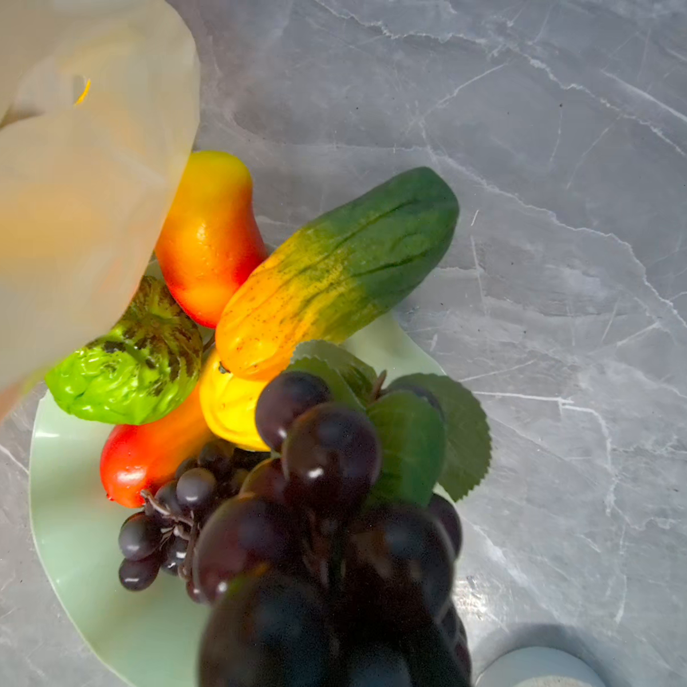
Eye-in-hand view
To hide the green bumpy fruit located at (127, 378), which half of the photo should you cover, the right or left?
Left
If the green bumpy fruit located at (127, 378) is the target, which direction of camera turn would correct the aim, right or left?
Left
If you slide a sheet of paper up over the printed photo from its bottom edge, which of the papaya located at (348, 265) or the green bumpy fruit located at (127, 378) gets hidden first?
The green bumpy fruit
